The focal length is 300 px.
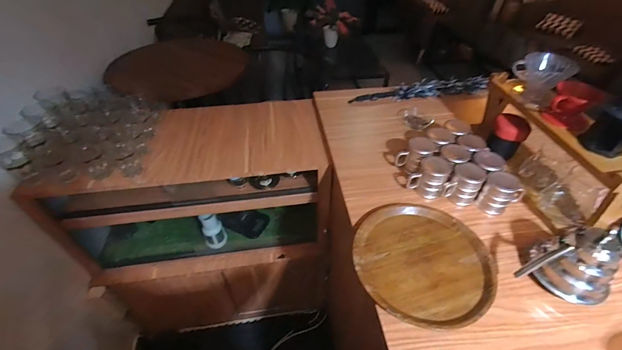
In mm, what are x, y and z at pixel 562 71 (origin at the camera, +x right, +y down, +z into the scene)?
(610, -252, 724)

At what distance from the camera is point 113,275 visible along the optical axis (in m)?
1.176

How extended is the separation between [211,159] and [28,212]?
0.582 metres

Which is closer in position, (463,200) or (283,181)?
(463,200)

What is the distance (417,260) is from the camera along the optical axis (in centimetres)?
65.0

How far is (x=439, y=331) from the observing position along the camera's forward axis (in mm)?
542

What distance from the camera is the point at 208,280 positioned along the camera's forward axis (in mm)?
1222

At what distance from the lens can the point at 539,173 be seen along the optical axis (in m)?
0.794

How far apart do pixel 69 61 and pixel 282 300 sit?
1.257 m

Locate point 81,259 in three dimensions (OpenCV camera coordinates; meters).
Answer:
(-0.888, 0.328, 1.193)

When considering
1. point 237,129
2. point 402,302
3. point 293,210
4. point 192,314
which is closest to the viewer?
point 402,302

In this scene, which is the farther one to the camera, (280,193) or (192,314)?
(192,314)

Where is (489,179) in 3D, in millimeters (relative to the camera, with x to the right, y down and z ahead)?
(430, 11, 718)

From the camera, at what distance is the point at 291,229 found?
131.6 cm

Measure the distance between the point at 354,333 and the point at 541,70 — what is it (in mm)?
1263

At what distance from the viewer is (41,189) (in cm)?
89.8

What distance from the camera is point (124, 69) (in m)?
1.276

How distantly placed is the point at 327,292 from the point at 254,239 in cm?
48.4

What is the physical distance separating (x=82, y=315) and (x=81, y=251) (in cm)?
24.9

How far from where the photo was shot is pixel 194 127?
1058 millimetres

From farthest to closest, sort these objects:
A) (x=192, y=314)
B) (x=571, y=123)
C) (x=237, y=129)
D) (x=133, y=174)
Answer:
(x=192, y=314) > (x=237, y=129) > (x=133, y=174) > (x=571, y=123)

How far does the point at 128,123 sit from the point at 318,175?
1.907 feet
